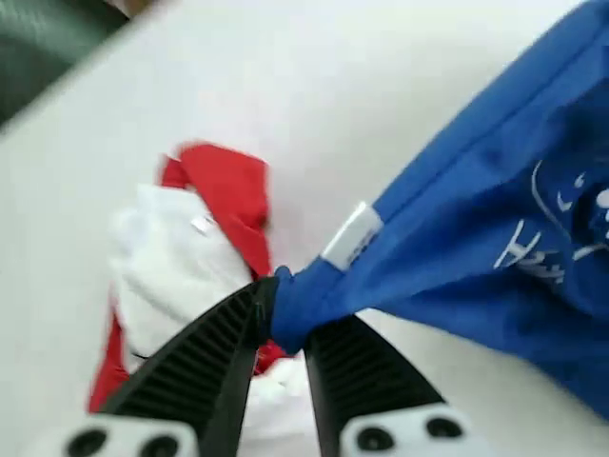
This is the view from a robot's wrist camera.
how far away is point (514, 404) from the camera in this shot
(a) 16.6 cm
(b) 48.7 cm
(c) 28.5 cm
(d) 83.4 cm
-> (c)
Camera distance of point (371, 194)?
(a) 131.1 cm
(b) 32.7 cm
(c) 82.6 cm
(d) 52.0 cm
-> (b)
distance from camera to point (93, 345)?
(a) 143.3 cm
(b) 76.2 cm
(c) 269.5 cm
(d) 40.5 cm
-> (d)
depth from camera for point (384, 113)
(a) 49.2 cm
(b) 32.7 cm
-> (b)
